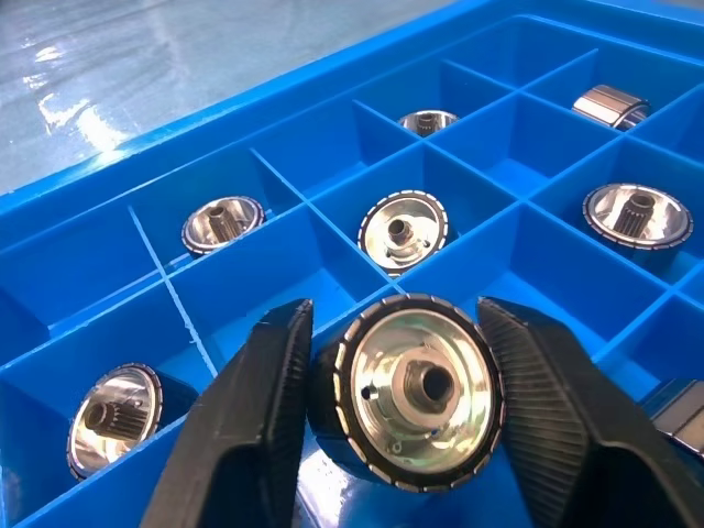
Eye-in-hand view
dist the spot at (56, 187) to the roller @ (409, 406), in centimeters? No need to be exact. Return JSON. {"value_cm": 15}
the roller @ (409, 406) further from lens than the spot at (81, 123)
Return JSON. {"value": false}
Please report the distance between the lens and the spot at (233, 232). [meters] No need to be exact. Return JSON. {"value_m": 0.18}
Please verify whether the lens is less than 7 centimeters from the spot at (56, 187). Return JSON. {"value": false}
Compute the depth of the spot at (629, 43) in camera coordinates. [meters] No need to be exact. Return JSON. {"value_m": 0.21}
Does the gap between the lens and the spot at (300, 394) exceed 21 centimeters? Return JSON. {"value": false}
